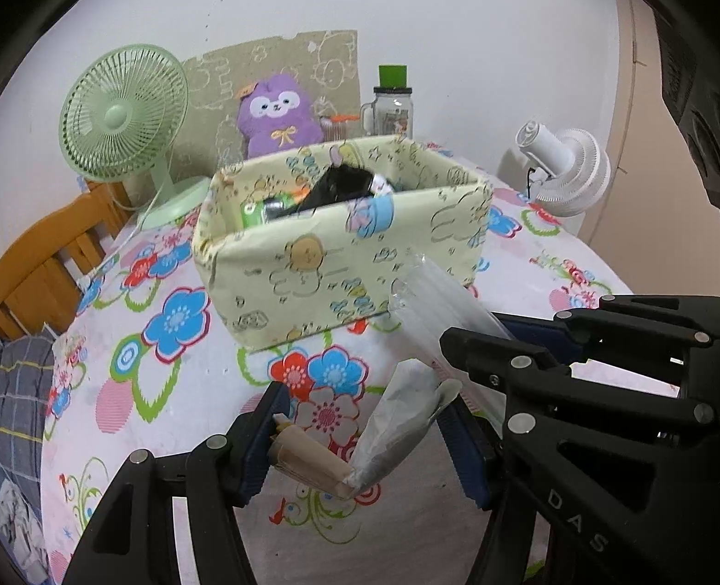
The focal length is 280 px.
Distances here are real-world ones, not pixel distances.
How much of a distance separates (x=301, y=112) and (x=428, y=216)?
407mm

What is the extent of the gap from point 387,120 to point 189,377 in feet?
1.649

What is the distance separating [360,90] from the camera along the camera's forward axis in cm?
50.6

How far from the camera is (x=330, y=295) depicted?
17.9cm

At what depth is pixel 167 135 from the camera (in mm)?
297

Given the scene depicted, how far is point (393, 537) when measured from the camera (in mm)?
109

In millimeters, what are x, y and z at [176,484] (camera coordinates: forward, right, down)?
(54, -53, 53)

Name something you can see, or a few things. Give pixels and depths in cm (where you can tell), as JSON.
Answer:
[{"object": "purple plush toy", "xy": [277, 114], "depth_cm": 40.6}, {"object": "long clear plastic packet", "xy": [440, 296]}, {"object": "cardboard roll", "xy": [307, 457], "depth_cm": 7.6}, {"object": "pale yellow fabric box", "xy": [344, 264], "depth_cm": 16.4}, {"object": "green desk fan", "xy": [123, 116]}, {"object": "floral tablecloth", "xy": [182, 383], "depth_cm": 18.1}]

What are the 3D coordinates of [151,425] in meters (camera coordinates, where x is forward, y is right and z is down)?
(0.154, -0.160, 0.097)

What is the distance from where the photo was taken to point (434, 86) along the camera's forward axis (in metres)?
0.533

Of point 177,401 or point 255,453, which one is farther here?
point 177,401

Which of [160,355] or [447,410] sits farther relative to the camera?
[160,355]

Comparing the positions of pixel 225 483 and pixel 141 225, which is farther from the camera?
pixel 141 225

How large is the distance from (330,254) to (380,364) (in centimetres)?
8.4

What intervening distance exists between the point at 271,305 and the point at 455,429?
12.6 centimetres

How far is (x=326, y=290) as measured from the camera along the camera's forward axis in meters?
0.175

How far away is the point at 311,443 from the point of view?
0.081 metres

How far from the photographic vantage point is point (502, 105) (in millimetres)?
597
